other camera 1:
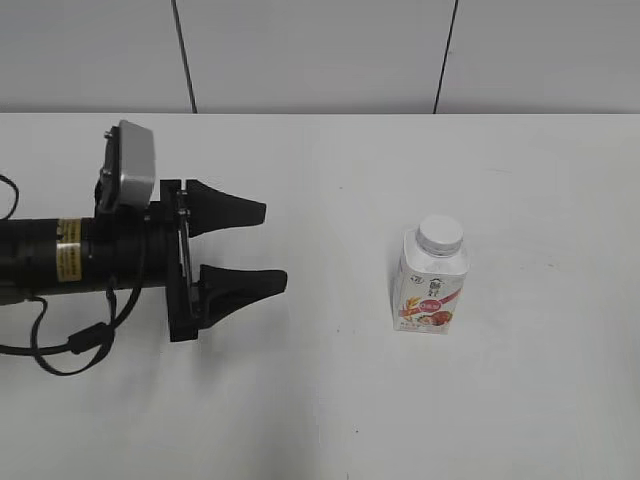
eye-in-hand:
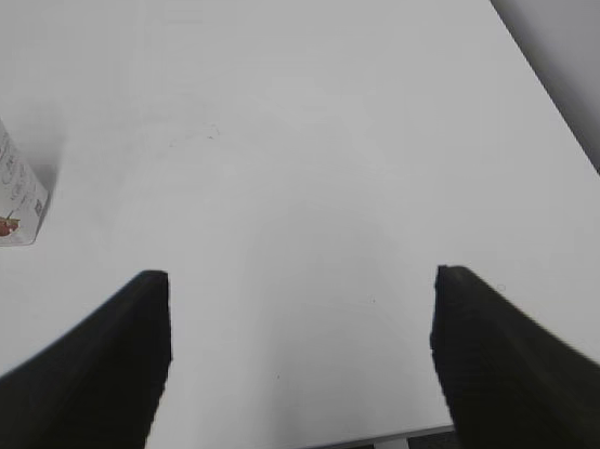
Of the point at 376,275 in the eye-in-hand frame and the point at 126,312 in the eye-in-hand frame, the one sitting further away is the point at 376,275 in the eye-in-hand frame.
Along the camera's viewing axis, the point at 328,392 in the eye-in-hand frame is 37 centimetres out.
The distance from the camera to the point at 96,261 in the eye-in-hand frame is 44 centimetres.
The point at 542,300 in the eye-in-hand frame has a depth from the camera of 40 centimetres.
